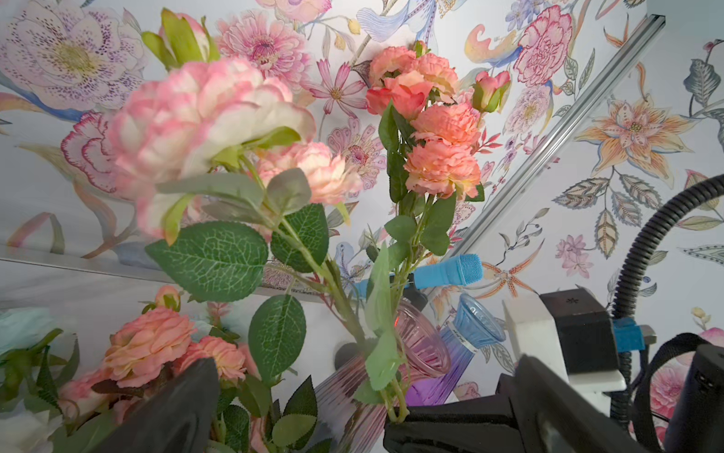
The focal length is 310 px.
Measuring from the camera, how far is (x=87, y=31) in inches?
11.90

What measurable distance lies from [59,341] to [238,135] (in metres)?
0.31

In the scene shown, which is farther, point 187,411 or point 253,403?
point 253,403

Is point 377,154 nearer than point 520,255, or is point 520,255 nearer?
point 377,154

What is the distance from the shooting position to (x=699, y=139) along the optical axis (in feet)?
2.02

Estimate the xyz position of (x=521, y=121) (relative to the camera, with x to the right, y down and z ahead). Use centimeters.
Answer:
(38.1, -23.6, 71.0)

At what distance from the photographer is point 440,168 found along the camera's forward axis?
0.28 meters

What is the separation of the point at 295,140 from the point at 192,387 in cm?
9.8

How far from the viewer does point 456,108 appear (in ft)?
0.99

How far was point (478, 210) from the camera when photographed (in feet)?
2.79

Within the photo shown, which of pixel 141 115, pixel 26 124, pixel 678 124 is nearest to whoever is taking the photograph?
pixel 141 115

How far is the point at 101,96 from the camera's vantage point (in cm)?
33.9

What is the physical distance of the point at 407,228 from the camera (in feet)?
1.05

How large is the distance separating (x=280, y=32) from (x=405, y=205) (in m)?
0.26

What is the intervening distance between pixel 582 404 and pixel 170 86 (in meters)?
0.16

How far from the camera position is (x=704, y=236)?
0.58m

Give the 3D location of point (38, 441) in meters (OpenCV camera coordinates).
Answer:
(-0.204, 0.126, 0.209)

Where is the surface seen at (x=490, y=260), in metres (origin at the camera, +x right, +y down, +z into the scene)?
(0.355, 0.083, 0.853)

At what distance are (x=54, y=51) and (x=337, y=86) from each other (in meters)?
0.31

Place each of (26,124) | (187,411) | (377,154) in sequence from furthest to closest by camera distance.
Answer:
(377,154), (26,124), (187,411)

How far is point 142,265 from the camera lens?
1.574ft

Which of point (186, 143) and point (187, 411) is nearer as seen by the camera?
point (187, 411)

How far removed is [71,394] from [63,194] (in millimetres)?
237
